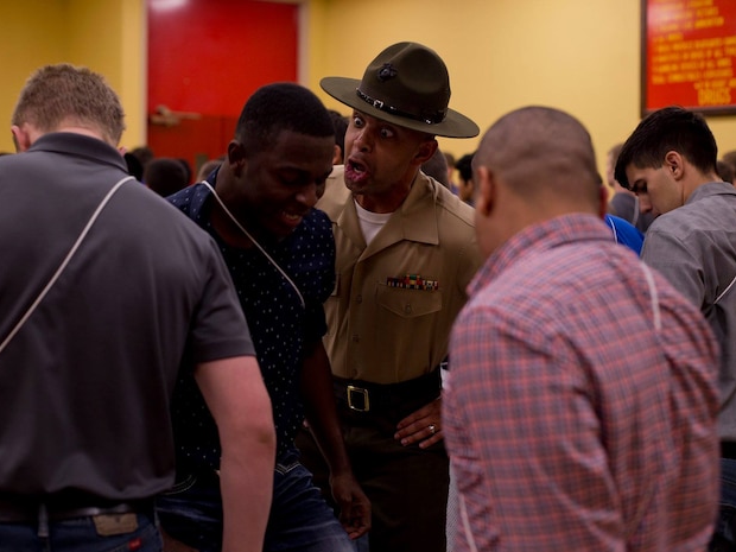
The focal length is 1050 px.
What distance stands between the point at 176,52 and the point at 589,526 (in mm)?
9888

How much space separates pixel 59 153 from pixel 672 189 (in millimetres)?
1947

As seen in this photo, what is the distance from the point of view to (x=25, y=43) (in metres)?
10.7

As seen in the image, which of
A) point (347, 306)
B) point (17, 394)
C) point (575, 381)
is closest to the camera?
point (575, 381)

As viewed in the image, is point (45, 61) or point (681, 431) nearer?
point (681, 431)

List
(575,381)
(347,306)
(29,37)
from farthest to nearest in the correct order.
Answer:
(29,37) > (347,306) > (575,381)

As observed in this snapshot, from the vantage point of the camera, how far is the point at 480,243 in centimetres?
166

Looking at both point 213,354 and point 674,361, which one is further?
point 213,354

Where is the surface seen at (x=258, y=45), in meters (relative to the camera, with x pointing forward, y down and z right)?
(11.10, -2.44, -1.16)

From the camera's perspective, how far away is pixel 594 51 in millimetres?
8484

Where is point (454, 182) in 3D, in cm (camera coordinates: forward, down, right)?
(1030, -92, 85)

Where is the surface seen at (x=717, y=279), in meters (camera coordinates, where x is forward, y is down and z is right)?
(2.91, 0.01, 0.97)

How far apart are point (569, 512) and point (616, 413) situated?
15 centimetres

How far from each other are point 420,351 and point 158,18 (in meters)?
8.37

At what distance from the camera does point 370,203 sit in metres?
3.03

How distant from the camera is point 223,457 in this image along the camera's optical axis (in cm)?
200

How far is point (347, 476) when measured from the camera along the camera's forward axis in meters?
2.80

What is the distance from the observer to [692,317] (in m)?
1.61

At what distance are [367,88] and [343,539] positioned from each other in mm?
1253

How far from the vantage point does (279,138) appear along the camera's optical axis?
7.48 ft

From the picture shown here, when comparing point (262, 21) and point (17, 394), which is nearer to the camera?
point (17, 394)

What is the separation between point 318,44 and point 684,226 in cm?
883

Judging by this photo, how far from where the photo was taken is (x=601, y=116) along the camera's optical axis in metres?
8.45
